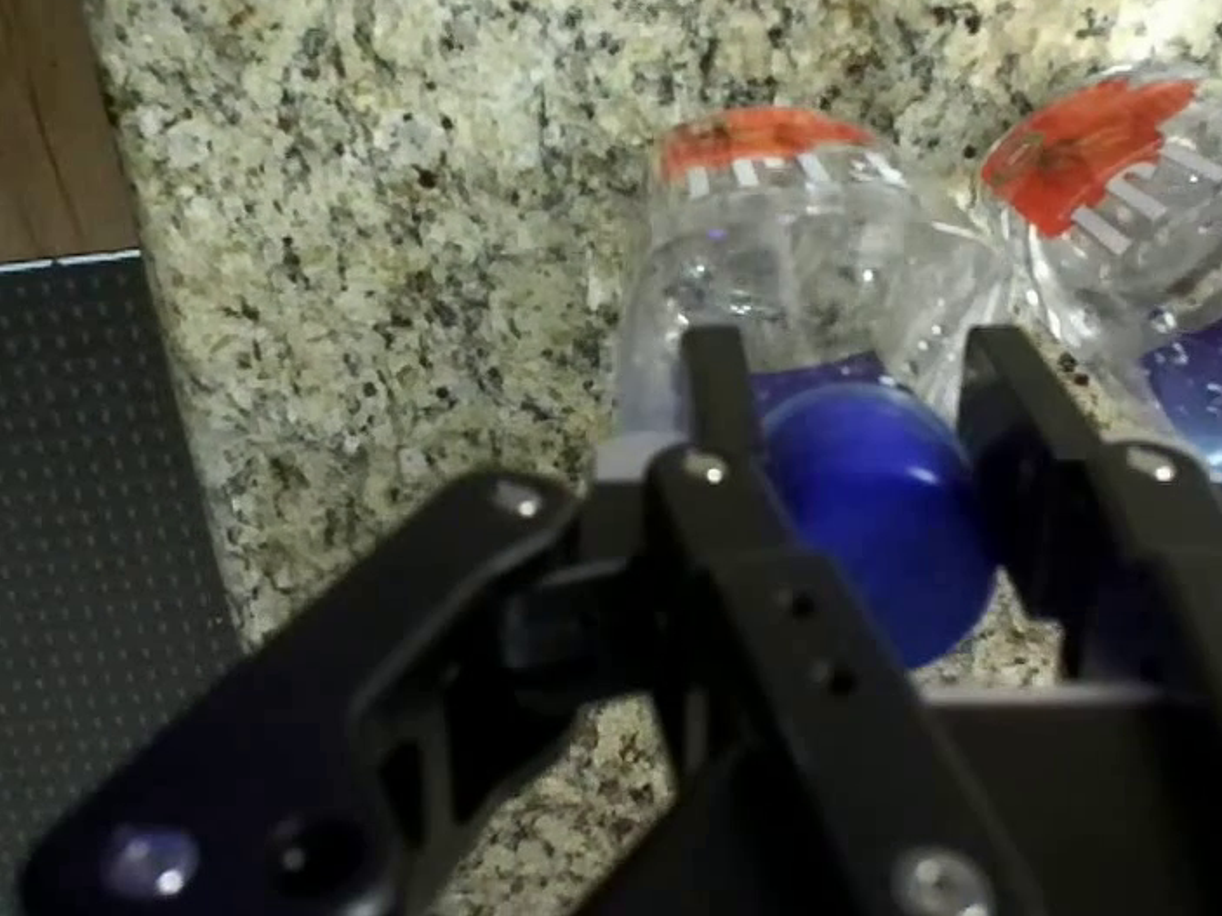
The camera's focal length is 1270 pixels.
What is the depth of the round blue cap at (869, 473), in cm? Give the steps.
Actual span ≈ 3.3 cm
Endpoints: (804, 393), (981, 613)
Span in the image = √((981 - 804)² + (613 - 393)²) = 282 px
Depth = focal length × actual span / span in the image = 1270 × 3.3 / 282 = 14.9 cm
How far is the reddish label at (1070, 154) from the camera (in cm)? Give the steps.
Actual span ≈ 4.4 cm
Endpoints: (1010, 206), (1160, 79)
Span in the image = √((1160 - 1010)² + (206 - 79)²) = 197 px
Depth = focal length × actual span / span in the image = 1270 × 4.4 / 197 = 28.4 cm
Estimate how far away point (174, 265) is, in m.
0.347
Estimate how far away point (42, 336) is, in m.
1.278
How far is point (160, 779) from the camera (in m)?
0.086
